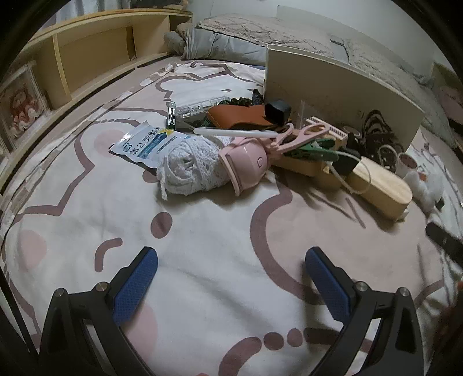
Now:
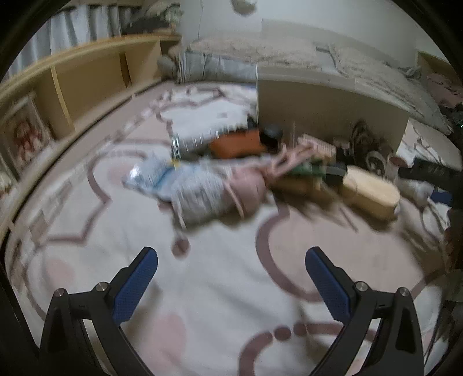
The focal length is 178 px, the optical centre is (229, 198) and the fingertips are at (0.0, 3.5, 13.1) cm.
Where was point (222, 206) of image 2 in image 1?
[214, 180]
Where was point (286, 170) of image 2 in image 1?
[293, 146]
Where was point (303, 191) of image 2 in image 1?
[309, 174]
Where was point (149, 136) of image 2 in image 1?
[145, 105]
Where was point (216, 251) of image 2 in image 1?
[202, 232]
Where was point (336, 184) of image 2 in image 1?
[346, 173]
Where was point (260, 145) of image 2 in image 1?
[265, 119]
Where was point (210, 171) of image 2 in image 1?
[205, 141]
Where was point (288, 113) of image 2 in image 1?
[297, 93]
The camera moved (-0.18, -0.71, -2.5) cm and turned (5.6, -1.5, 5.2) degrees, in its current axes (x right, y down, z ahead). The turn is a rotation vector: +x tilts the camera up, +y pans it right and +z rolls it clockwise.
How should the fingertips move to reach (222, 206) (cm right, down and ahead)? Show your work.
Match in image 1: (214, 180)
Lens distortion: small
Without the rotation = (214, 180) rotated by (-5.6, 1.5, -5.2) degrees = (218, 199)
Shift in y = 199 - 206 = -7 px, too small to triangulate
Depth: about 16.4 cm
Right of the camera = (x - centre x) * depth / focal length = (222 - 229) * 16.4 / 178 = -0.6 cm
Down from the camera = (y - centre y) * depth / focal length = (206 - 198) * 16.4 / 178 = 0.7 cm
From the fingertips = (right, down, depth) - fingertips = (-0.6, 0.7, 16.4) - (0.0, 3.5, 13.1) = (-0.6, -2.8, 3.3) cm
If I closed now, would that point be between the fingertips? no
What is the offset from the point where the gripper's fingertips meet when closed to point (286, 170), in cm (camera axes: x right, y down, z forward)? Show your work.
Match in image 1: (293, 146)
Lens distortion: too large to triangulate
Depth: about 16.7 cm
Right of the camera: about 5.6 cm
Down from the camera: about -2.7 cm
From the fingertips = (right, down, depth) - fingertips = (5.6, -2.7, 16.7) - (0.0, 3.5, 13.1) = (5.6, -6.2, 3.6) cm
If I closed now, would that point be between the fingertips? no
